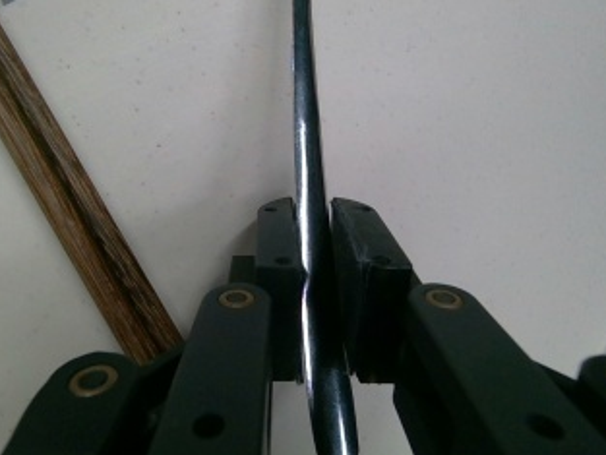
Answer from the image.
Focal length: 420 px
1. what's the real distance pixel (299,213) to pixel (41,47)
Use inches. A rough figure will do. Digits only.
3
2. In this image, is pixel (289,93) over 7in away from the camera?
No
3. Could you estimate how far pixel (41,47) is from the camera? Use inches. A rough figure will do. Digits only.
3
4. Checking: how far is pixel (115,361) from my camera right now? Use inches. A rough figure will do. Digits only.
2
